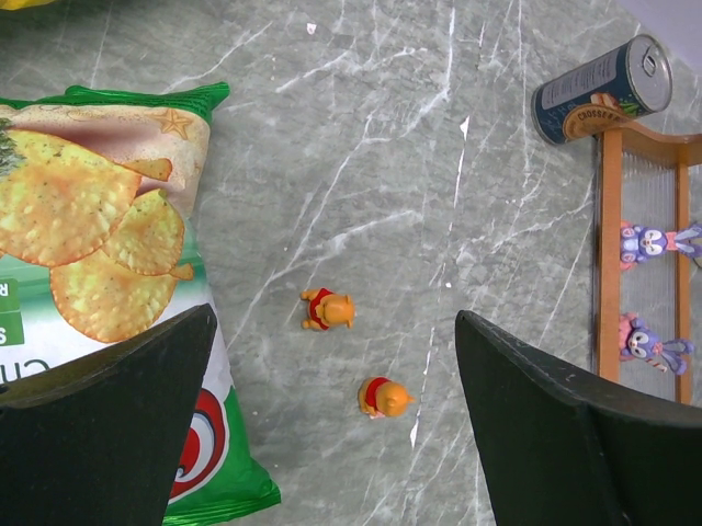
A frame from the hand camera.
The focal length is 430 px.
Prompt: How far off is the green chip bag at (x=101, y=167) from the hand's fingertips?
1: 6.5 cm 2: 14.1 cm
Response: 2

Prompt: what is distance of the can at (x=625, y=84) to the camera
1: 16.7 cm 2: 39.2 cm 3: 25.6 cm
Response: 2

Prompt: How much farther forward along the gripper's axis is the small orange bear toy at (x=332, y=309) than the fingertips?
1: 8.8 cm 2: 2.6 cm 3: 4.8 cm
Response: 1

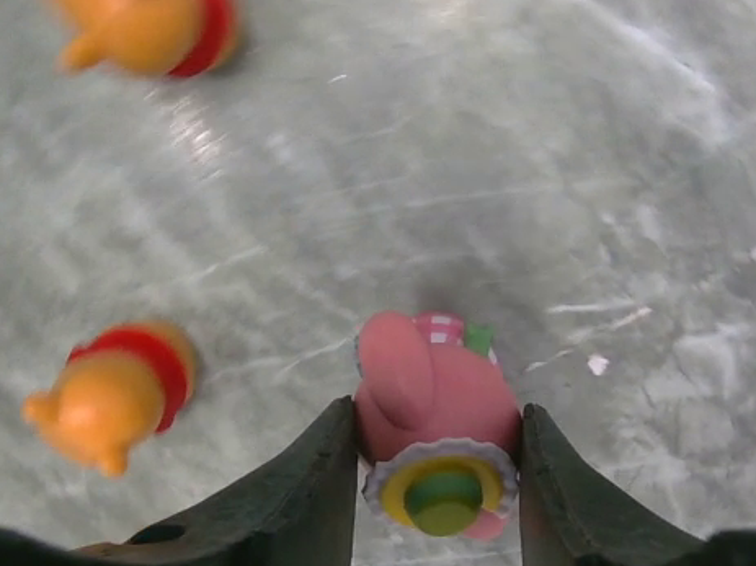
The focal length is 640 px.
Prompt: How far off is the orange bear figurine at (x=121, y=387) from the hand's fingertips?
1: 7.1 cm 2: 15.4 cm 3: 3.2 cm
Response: 1

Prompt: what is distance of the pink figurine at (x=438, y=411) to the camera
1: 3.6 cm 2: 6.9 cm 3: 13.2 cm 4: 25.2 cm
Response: 3

